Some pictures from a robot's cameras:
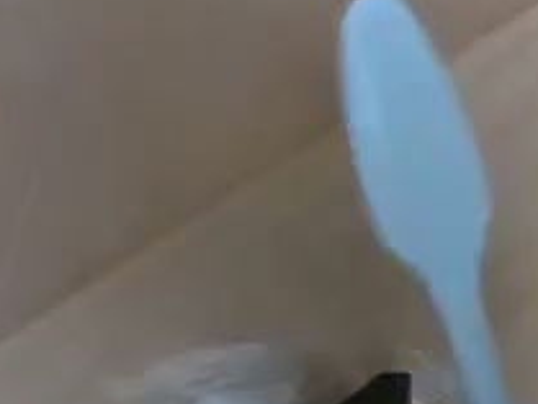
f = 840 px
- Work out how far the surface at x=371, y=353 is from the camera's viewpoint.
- The camera is separated from the surface at x=371, y=353 by 108 millimetres.
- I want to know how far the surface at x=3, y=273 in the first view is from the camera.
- The surface at x=3, y=273 in the first view sits 101 millimetres from the camera.
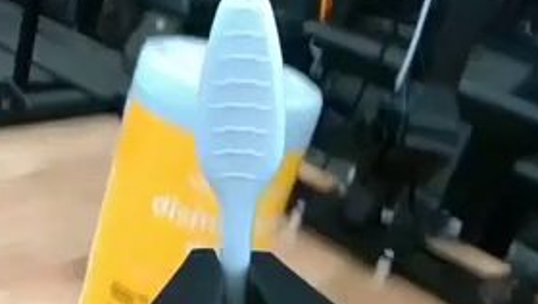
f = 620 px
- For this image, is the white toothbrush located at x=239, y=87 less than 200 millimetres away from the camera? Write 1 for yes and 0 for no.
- 1
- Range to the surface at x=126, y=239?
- The distance from the camera to the surface at x=126, y=239 is 343 millimetres.
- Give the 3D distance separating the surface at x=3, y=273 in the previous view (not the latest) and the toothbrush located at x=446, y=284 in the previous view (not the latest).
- The real-world distance between the surface at x=3, y=273 in the previous view (not the latest) and the toothbrush located at x=446, y=284 in the previous view (not the latest) is approximately 53 millimetres.
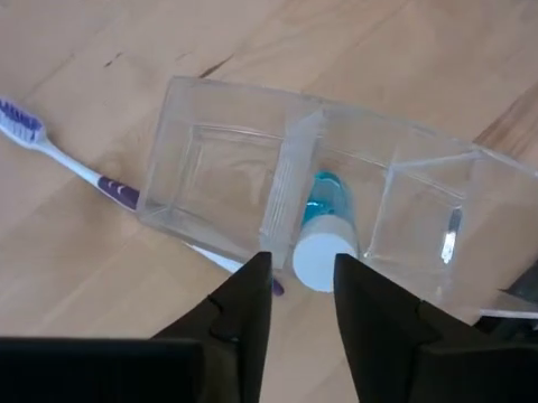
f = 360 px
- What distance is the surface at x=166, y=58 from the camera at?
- From the lens, the surface at x=166, y=58 is about 202 millimetres away.
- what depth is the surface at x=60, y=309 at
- In camera coordinates, the surface at x=60, y=309 has a depth of 198 millimetres.
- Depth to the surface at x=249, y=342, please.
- The surface at x=249, y=342 appears at a camera distance of 64 millimetres.
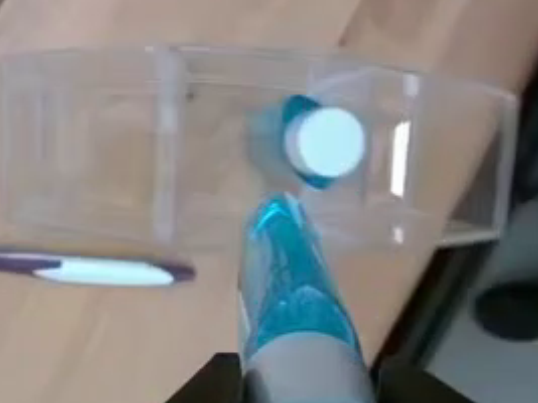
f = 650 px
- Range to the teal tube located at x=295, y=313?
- The distance between the lens and the teal tube located at x=295, y=313 is 113 millimetres.
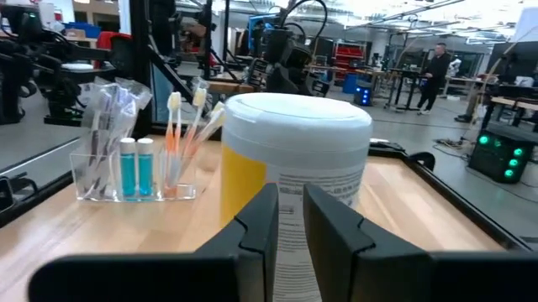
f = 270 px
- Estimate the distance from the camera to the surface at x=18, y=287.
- Relative to the camera, the surface at x=18, y=287 sits at a depth of 275 millimetres.
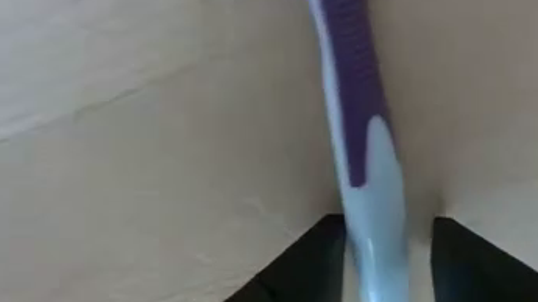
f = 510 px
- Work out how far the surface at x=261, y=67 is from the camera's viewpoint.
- Judging by eye, the surface at x=261, y=67 is 79 millimetres from the camera.
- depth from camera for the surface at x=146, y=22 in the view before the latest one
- Measured from the camera, the surface at x=146, y=22 in the view before the latest one is 672 millimetres away.
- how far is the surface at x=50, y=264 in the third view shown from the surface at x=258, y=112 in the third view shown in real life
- The direct distance between the surface at x=258, y=112 in the third view shown and the surface at x=50, y=264 in the third view shown works out to 143 millimetres.
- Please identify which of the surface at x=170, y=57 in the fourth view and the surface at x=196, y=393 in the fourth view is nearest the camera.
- Comparing how far the surface at x=170, y=57 in the fourth view and the surface at x=196, y=393 in the fourth view are from the camera, the nearer is the surface at x=196, y=393 in the fourth view.
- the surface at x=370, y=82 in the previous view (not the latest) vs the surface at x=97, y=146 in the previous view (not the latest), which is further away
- Seen from the camera, of the surface at x=370, y=82 in the previous view (not the latest) and the surface at x=97, y=146 in the previous view (not the latest) the further one is the surface at x=370, y=82 in the previous view (not the latest).
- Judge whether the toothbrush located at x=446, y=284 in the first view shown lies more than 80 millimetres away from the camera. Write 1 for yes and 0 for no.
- 1
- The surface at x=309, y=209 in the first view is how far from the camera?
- Measured from the camera, the surface at x=309, y=209 in the first view is 104 millimetres away.
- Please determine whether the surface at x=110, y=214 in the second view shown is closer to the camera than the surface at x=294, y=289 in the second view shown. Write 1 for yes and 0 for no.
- 0
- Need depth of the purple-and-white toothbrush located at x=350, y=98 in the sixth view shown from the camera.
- The camera sees the purple-and-white toothbrush located at x=350, y=98 in the sixth view shown at a depth of 80 millimetres.
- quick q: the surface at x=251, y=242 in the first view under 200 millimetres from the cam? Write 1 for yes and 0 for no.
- 1
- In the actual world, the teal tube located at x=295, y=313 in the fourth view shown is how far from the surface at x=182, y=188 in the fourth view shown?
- distance from the teal tube located at x=295, y=313 in the fourth view shown to the surface at x=182, y=188 in the fourth view shown is roughly 195 millimetres
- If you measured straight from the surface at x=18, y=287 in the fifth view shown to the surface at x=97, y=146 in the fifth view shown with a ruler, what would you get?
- The estimated distance from the surface at x=97, y=146 in the fifth view shown to the surface at x=18, y=287 in the fifth view shown is 193 millimetres.
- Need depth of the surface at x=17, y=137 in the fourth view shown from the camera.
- The surface at x=17, y=137 in the fourth view shown is at a depth of 282 millimetres.
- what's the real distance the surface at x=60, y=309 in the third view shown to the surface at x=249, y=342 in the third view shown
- A string stretched from the surface at x=60, y=309 in the third view shown to the surface at x=249, y=342 in the third view shown would measure 178 millimetres.
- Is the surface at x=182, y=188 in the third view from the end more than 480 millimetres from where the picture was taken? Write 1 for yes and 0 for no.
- 0
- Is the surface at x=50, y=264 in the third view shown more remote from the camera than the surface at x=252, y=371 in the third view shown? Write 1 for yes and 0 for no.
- 1
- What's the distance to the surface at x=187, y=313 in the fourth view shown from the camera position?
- Along the camera's viewing axis, the surface at x=187, y=313 in the fourth view shown is 306 millimetres out.
